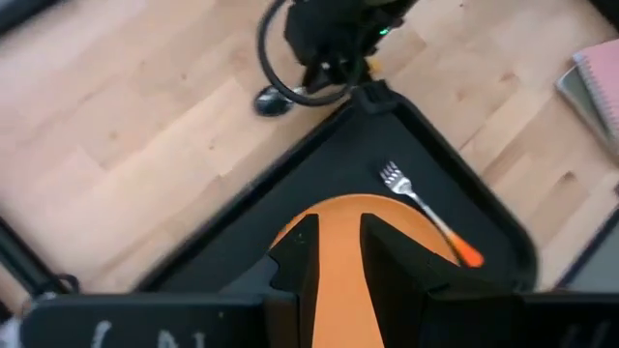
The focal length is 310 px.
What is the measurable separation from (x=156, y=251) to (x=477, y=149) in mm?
447

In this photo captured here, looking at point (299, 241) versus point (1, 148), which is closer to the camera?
point (299, 241)

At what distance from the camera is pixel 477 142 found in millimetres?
449

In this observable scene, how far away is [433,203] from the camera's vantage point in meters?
0.425

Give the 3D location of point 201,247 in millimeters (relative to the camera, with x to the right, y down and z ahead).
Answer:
(-130, 84, 369)

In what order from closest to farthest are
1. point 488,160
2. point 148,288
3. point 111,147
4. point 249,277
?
point 249,277 → point 148,288 → point 111,147 → point 488,160

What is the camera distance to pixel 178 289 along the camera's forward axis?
14.24 inches

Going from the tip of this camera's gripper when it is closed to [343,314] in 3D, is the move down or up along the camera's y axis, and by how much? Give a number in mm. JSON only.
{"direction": "down", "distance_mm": 150}

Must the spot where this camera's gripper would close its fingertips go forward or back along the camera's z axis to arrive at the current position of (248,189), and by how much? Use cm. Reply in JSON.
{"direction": "forward", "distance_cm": 26.2}

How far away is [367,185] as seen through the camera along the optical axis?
1.361 feet

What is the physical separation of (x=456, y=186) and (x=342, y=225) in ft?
0.576

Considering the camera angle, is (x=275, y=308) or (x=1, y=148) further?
(x=1, y=148)

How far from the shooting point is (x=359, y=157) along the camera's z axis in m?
0.419

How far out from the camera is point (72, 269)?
0.350 metres

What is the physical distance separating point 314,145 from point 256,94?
0.102 metres

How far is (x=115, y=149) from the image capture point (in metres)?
0.375

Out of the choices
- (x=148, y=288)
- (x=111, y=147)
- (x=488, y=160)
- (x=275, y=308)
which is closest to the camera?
(x=275, y=308)

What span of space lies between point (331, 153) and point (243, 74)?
155mm

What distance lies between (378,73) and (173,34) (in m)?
0.280

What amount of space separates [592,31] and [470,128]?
291 mm

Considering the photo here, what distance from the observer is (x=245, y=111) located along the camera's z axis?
0.406 meters

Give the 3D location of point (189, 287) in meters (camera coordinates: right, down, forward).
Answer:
(-0.143, 0.129, 0.364)

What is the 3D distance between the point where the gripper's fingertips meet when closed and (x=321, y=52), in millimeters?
228

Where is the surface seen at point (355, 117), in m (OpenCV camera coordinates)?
(0.059, -0.081, 0.426)

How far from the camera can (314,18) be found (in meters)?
0.278

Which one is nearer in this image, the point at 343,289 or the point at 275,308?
the point at 275,308

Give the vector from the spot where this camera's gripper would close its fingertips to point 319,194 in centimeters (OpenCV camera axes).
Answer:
(0.0, 0.4, 29.4)
